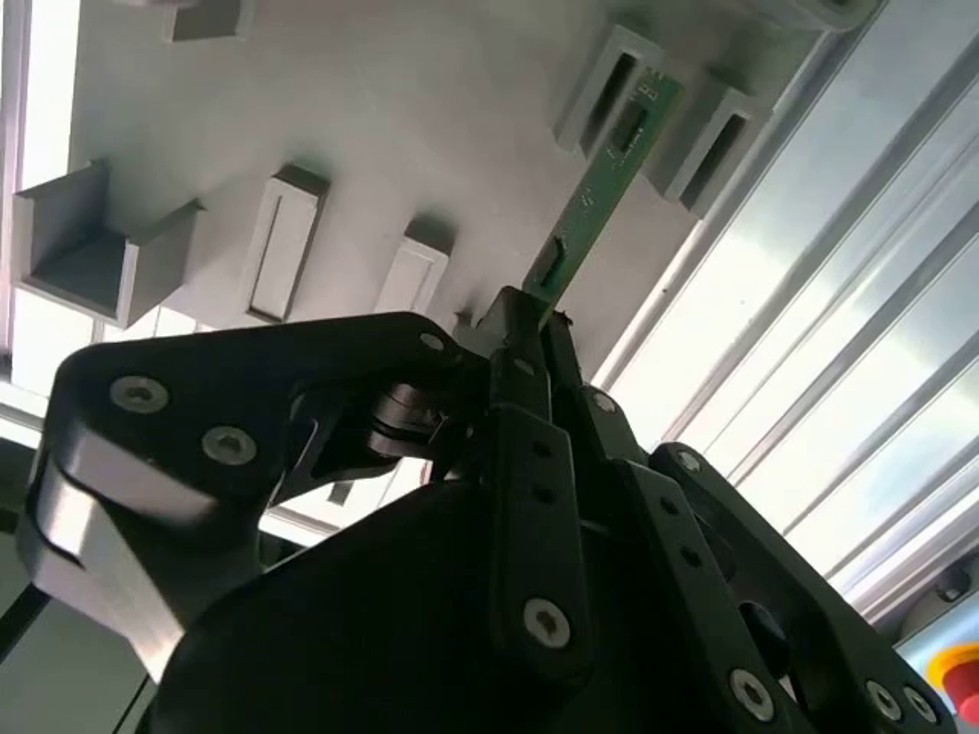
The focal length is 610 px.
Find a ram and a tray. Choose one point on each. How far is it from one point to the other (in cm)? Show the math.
Ram: pixel (604, 175), depth: about 15.5 cm
Tray: pixel (400, 107), depth: about 19.3 cm
Gap in the image plane: about 6.7 cm
Depth gap = 19.3 - 15.5 = 3.8 cm
Distance = sqrt(gap in the image plane^2 + depth gap^2) = sqrt(6.7^2 + 3.8^2) = 7.7 cm
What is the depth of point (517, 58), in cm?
18.4
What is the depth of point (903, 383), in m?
0.244
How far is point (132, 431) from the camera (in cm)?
7.0
